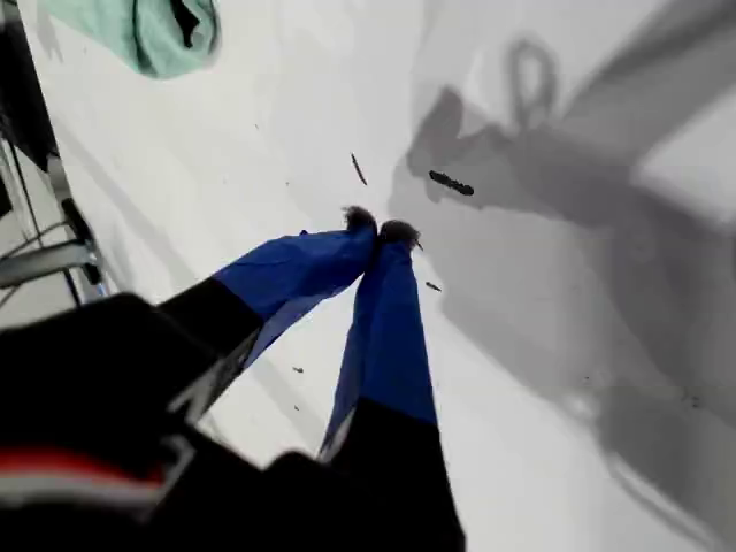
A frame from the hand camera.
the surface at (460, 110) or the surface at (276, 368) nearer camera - the surface at (460, 110)
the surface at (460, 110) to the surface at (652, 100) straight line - 4.4 centimeters
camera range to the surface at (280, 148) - 20.6 centimeters
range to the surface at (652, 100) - 9.6 centimeters
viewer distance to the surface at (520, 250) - 13.0 centimeters
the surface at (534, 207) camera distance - 12.3 centimeters
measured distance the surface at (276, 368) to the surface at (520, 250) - 19.4 centimeters
